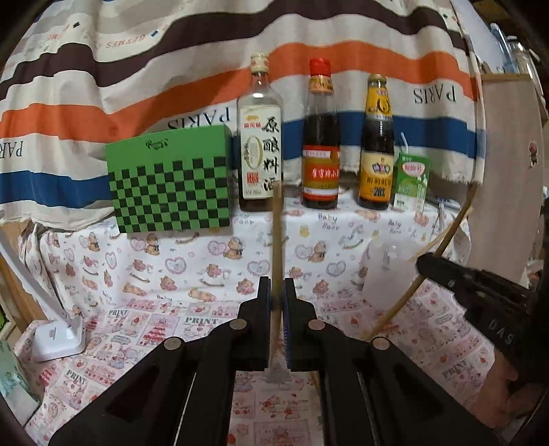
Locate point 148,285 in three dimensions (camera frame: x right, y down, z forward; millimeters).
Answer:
(-214, 96, 307)

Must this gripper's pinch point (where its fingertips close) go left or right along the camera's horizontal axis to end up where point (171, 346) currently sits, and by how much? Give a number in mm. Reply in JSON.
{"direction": "left", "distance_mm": 36}

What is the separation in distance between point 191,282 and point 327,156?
0.291 m

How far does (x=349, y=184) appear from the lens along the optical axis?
1.328 ft

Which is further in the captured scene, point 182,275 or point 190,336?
point 182,275

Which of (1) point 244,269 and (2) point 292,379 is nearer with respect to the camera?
(2) point 292,379

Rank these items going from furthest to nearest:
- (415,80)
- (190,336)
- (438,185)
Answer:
(438,185) > (415,80) > (190,336)

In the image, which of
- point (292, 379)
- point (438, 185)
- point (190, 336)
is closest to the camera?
point (292, 379)

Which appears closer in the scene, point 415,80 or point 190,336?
point 190,336

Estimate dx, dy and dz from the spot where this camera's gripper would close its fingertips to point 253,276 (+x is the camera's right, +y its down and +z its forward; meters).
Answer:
(-0.032, 0.040, 0.196)

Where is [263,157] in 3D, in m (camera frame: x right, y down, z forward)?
(-0.015, -0.103, 0.289)

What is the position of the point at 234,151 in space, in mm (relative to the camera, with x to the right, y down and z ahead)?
(-59, -118, 301)

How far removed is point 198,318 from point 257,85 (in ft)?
1.194

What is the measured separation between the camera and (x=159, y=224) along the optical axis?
0.255 metres

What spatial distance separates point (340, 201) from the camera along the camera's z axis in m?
0.377

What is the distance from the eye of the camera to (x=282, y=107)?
29.0 centimetres

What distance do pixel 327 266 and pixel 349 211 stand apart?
0.316ft

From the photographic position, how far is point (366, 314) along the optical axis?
29.4 cm

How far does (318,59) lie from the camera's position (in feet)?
0.822

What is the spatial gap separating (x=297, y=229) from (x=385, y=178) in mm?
174

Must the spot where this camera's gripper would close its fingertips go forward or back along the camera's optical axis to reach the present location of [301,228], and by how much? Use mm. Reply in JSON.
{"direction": "forward", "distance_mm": 175}

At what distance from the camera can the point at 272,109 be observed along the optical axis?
0.867ft

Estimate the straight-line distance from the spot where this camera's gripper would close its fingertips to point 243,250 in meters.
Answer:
0.184

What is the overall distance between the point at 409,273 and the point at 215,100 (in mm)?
430

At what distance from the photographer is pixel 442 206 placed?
13.29 inches

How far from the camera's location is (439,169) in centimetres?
29.4

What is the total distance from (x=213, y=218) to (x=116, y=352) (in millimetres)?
247
